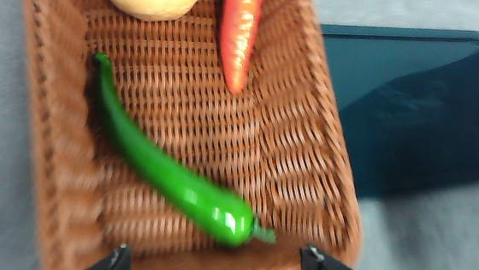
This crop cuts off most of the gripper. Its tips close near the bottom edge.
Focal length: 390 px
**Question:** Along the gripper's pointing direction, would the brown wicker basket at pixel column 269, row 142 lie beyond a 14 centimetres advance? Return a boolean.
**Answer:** true

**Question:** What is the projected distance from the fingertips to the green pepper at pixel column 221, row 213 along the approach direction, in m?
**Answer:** 0.114 metres

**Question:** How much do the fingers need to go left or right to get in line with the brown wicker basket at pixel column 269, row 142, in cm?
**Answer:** 4.1 centimetres right

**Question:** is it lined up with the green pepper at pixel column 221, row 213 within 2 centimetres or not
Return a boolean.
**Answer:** false

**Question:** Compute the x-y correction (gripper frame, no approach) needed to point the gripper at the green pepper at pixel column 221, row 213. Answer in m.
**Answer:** 0.003 metres right, 0.038 metres down

